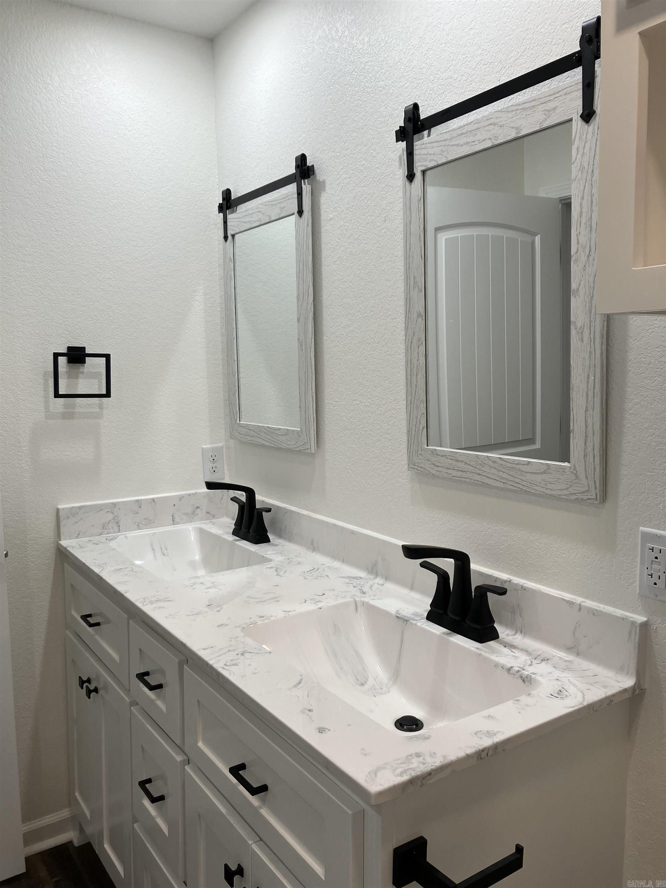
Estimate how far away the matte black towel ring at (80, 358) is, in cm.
209.6
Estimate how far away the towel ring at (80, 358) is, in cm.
209.6
